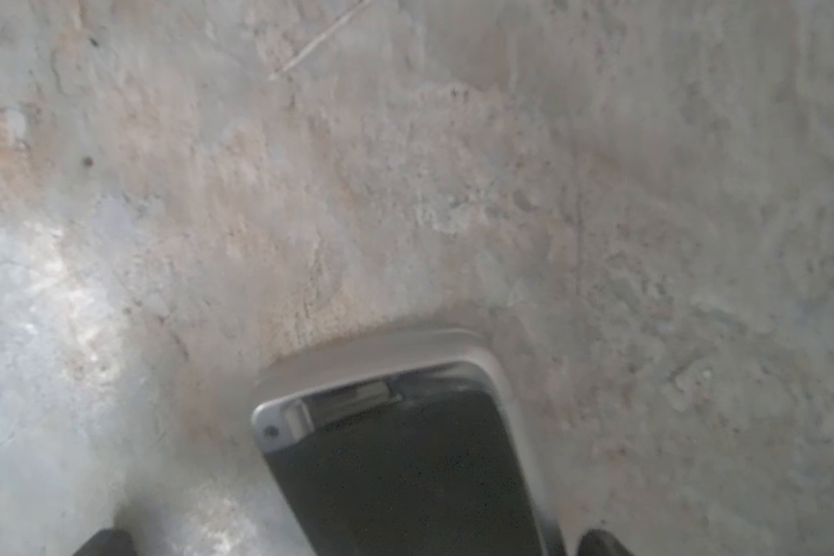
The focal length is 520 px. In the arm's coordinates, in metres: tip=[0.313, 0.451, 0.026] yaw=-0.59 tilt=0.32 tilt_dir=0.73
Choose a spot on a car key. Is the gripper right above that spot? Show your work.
Car key: pixel (413, 512)
Going straight down, the gripper lands at: (353, 546)
Gap right in the picture ≈ 0.009 m
Gap up in the picture ≈ 0.011 m
Picture right, in the arm's axes = (cos(yaw), sin(yaw)) = (cos(-0.59), sin(-0.59)) = (0.831, -0.556)
Picture up, in the arm's axes = (-sin(yaw), cos(yaw)) = (0.556, 0.831)
Move = gap right * picture right + gap up * picture up = 0.009 * (0.831, -0.556) + 0.011 * (0.556, 0.831) = (0.014, 0.004) m
New position = tip + move = (0.313, 0.451) + (0.014, 0.004) = (0.327, 0.455) m
Distance to move = sqrt(0.014^2 + 0.004^2) = 0.015 m
Lined up (within 0.02 m)? 0.015 < 0.02, so yes
